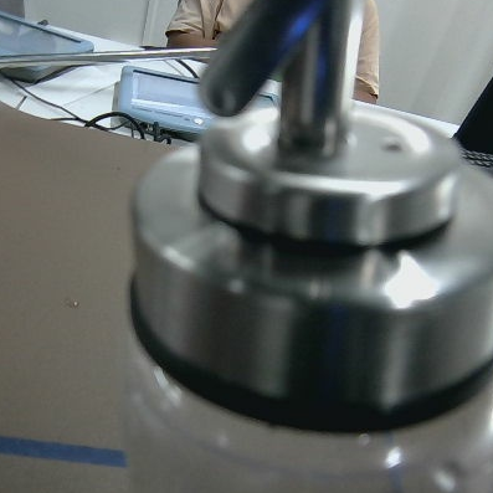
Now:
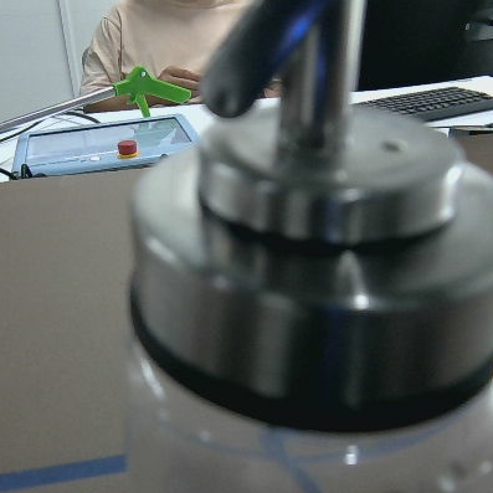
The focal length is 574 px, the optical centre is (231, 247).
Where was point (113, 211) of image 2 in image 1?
hidden
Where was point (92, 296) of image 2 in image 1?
hidden
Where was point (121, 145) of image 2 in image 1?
hidden
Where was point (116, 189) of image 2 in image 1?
hidden
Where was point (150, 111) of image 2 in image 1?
hidden
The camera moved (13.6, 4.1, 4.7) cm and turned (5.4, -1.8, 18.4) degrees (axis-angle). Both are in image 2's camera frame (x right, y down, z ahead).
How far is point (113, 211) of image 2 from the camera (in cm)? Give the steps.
Same point in image 1: hidden, so can't triangulate
Depth ≈ 51.7 cm
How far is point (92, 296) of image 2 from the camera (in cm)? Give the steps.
Same point in image 1: hidden, so can't triangulate
Depth ≈ 39.1 cm
